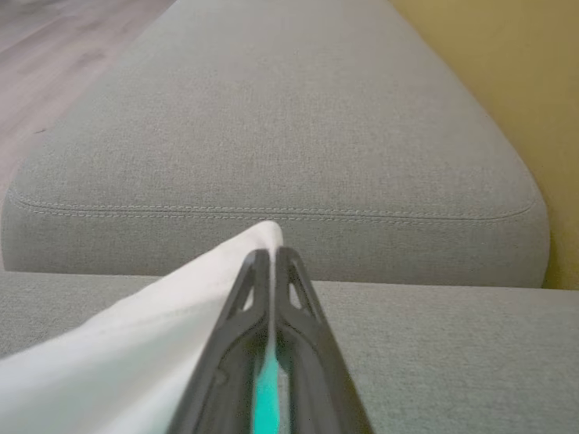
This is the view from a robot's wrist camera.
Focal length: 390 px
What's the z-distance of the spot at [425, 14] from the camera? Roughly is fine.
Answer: ~85 cm
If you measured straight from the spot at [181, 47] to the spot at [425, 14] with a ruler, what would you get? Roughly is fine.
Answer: ~55 cm
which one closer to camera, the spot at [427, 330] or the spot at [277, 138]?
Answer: the spot at [427, 330]
